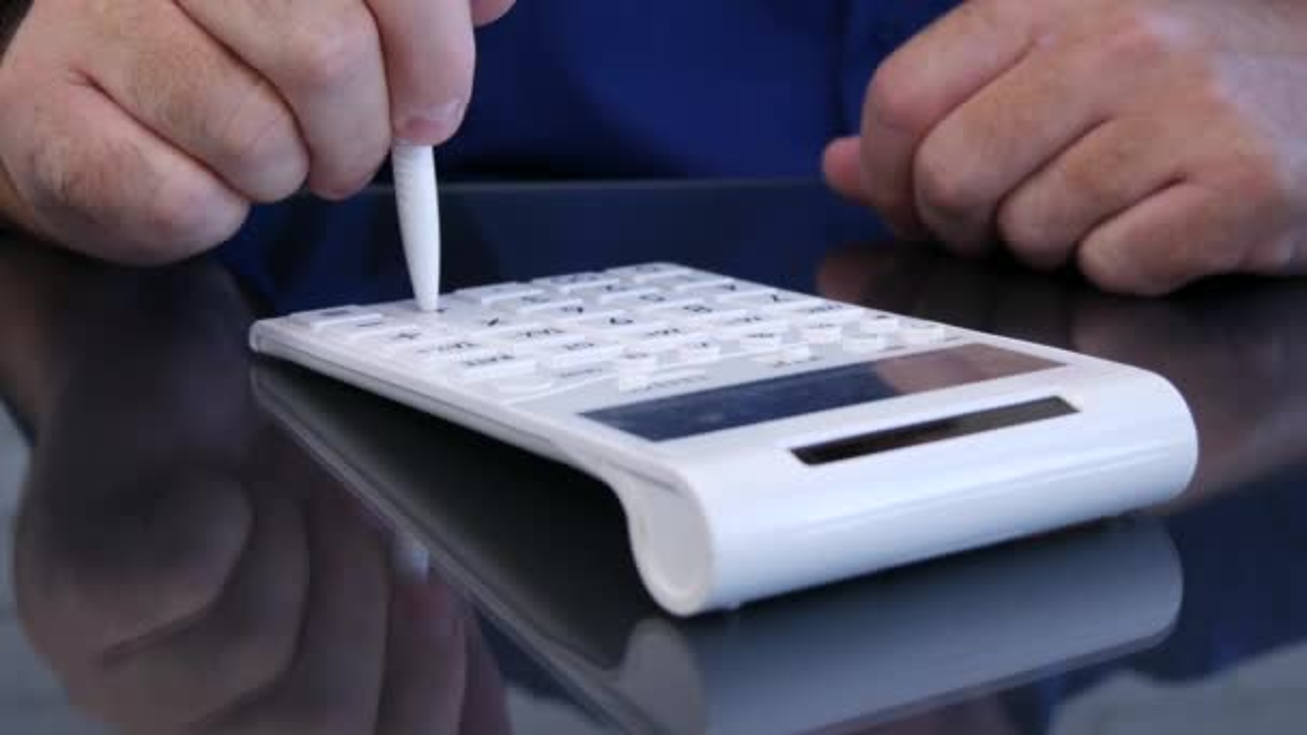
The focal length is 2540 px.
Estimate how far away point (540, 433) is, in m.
0.435
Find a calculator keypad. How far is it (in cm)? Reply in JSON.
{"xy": [618, 334], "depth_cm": 50.6}
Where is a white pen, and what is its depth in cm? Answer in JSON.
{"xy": [420, 220], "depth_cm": 56.6}
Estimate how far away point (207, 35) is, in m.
0.569
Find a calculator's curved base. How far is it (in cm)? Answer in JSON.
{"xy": [875, 531], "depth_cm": 40.3}
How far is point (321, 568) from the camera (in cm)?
42.0
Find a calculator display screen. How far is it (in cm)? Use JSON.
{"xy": [817, 392], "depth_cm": 44.4}
